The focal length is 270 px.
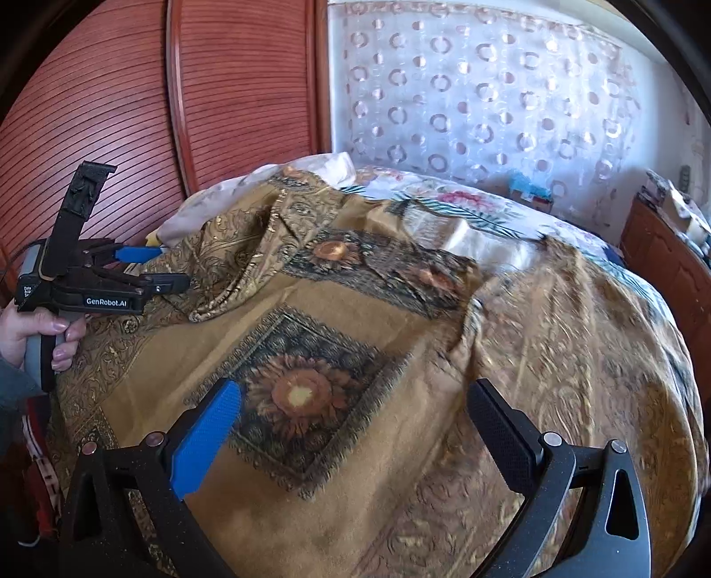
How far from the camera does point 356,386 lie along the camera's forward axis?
15.8cm

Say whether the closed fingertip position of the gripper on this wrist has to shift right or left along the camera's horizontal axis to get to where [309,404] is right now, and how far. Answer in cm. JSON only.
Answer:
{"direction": "left", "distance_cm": 2.7}

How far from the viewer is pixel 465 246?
275 millimetres

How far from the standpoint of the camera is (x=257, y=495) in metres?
0.11

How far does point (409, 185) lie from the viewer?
1.17 metres

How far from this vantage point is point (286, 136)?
978 millimetres

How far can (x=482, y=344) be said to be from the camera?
175mm

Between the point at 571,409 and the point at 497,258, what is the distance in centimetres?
17.3

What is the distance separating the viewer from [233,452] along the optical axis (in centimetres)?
12.6

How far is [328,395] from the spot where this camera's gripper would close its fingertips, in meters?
0.03

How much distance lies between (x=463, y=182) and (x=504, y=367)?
195.3 cm

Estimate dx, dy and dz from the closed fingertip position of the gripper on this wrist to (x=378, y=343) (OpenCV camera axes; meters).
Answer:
(0.015, -0.010, 0.052)

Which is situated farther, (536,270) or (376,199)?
(376,199)

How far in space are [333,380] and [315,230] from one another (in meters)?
0.19

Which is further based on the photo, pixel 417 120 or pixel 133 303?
pixel 417 120

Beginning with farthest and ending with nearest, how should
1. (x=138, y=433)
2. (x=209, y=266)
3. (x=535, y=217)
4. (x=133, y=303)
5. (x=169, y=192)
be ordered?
(x=535, y=217)
(x=169, y=192)
(x=209, y=266)
(x=133, y=303)
(x=138, y=433)

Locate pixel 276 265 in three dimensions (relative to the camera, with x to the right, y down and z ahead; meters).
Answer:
(-0.073, -0.036, 0.250)

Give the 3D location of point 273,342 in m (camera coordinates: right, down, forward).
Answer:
(-0.056, 0.027, 0.184)

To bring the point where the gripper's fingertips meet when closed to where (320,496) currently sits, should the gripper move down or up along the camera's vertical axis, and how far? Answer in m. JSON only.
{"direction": "down", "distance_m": 0.056}

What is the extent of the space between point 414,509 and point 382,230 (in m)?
0.26

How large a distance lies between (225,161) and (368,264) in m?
0.83

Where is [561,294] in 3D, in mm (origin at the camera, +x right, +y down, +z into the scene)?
(204, -9, 214)

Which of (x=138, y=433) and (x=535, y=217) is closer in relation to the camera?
(x=138, y=433)

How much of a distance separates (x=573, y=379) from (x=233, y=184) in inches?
18.37

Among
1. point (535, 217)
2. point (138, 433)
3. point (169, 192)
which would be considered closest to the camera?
point (138, 433)

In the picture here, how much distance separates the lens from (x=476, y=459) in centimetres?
11.9

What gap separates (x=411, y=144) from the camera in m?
1.75
